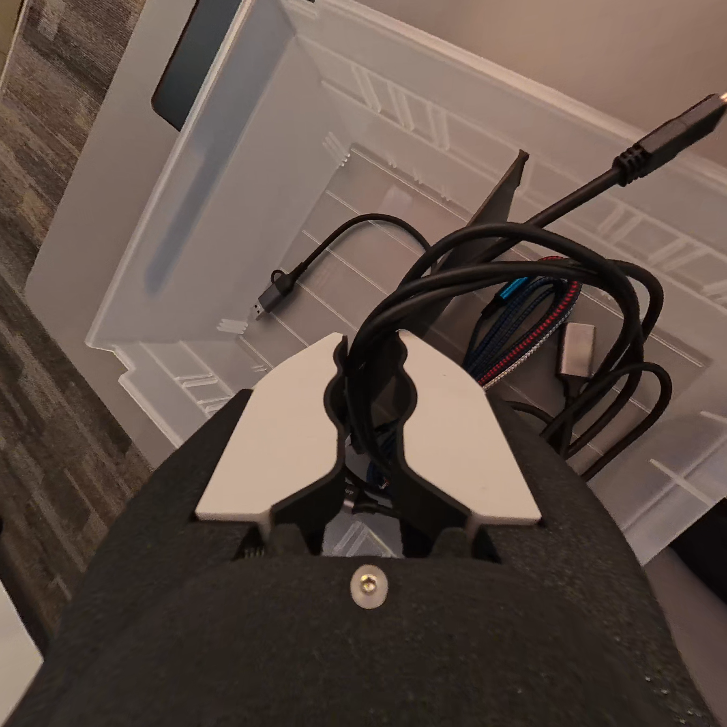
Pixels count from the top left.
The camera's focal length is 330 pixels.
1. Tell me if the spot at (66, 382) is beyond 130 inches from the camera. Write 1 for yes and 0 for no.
0
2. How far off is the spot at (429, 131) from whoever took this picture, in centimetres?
roughly 16.2 centimetres
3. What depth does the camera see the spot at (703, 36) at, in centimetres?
roughly 16.2 centimetres
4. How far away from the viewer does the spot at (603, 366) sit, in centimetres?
roughly 16.1 centimetres
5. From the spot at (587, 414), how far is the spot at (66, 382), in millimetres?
roughly 2101 millimetres
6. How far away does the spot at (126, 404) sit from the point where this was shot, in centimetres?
roughly 33.9 centimetres
